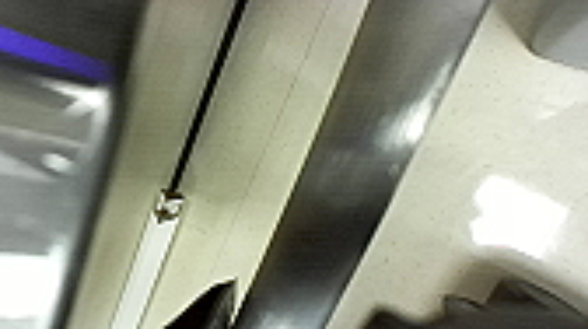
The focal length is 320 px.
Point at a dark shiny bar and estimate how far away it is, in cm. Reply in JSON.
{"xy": [369, 166], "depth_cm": 13.4}
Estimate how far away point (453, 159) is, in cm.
68.4
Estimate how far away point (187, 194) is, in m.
0.919
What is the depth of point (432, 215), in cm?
69.8
